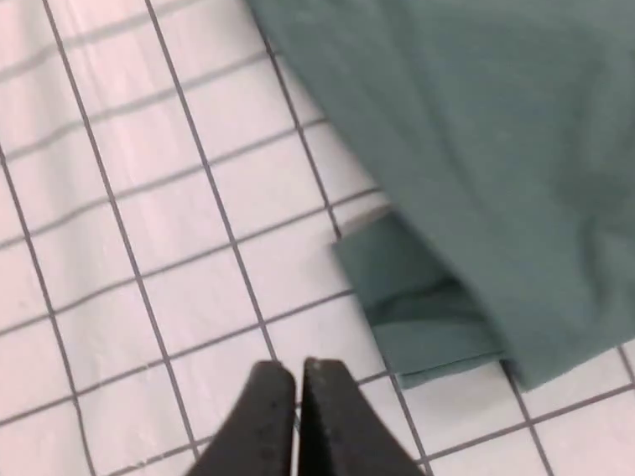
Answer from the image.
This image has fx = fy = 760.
Find the distance between the cuff at pixel (x=421, y=308) and the camera. I need it in centimeters. A rough figure will do.

Approximately 34cm.

Could you check if the spot at pixel (x=555, y=375) is closer to the camera than 70cm?

Yep.

Range to the spot at pixel (x=152, y=83)? I need it in centimeters. A rough figure will do.

Approximately 36cm.

The spot at pixel (x=424, y=425) from the cuff at pixel (x=421, y=308), distance? I need it in centimeters. A rough figure will do.

Approximately 5cm.

What's the as-the-crow-flies distance from the spot at pixel (x=152, y=83) to the spot at pixel (x=322, y=243)? I need it in centimeters. A rough figure will do.

Approximately 11cm.

How far apart, point to point, are the spot at pixel (x=448, y=133) and the spot at pixel (x=555, y=375)? I need it in centimeters. A rough figure will do.

Approximately 12cm.

If you stretched a string from the spot at pixel (x=450, y=365) straight to the spot at pixel (x=74, y=273), how long would it be? I need it in centimeters. A rough figure will do.

Approximately 18cm.

